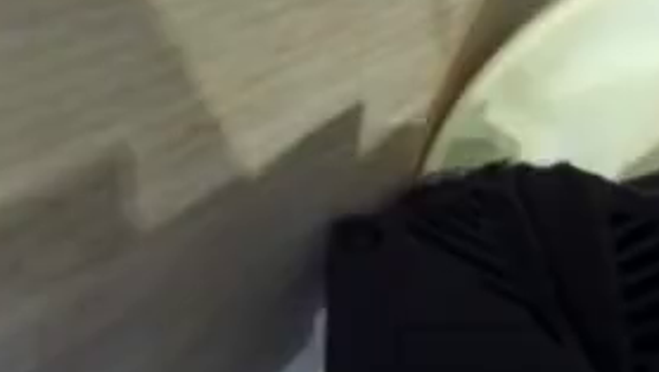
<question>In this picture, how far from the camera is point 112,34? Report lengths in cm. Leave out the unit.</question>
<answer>9.5</answer>
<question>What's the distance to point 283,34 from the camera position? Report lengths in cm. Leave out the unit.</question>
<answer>12.5</answer>
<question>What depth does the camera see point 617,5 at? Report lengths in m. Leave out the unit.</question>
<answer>0.195</answer>
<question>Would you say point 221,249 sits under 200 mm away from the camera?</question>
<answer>yes</answer>
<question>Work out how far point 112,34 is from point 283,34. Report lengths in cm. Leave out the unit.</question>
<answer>3.5</answer>
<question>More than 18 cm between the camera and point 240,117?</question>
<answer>no</answer>
